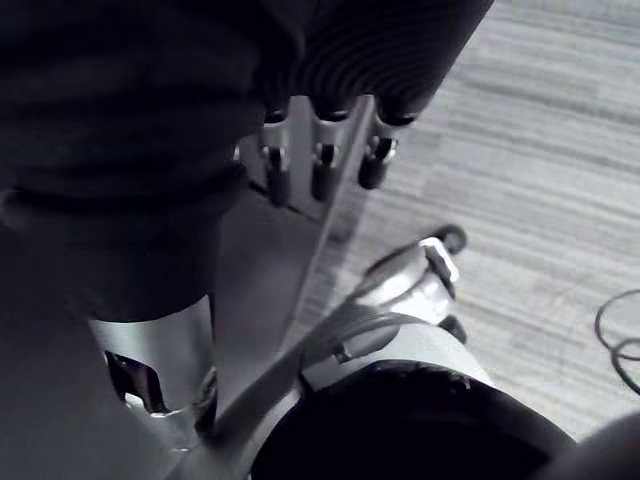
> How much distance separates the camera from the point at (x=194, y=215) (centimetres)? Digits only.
6.2
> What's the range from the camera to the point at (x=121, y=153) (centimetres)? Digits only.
4.7
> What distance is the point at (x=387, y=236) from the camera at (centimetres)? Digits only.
57.7
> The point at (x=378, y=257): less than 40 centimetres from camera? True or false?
false
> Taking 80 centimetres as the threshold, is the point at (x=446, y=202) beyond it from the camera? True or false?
false
